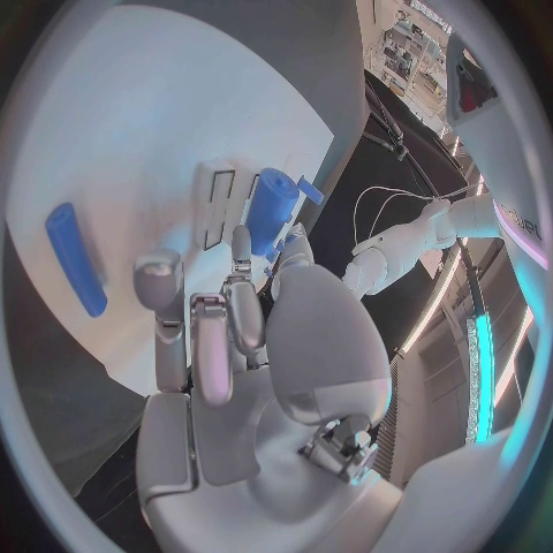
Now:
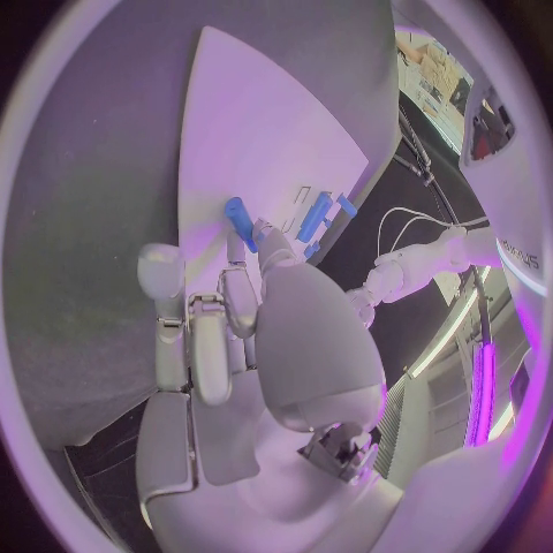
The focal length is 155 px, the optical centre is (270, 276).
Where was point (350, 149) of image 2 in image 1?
[305, 116]
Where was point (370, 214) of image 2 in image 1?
[343, 199]
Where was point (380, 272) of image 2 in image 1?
[360, 263]
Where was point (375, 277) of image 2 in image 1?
[354, 269]
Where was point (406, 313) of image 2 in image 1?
[390, 294]
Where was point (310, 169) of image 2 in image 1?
[236, 149]
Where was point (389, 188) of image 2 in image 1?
[361, 168]
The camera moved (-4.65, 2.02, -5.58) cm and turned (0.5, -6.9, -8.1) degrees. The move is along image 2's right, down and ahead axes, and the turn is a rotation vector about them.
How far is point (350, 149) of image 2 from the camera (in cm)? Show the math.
Match in image 1: (305, 116)
Lens distortion: too large to triangulate
Depth by eye ≈ 18.4 cm
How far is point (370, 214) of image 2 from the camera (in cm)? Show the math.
Match in image 1: (343, 199)
Lens distortion: too large to triangulate
Depth by eye ≈ 69.3 cm
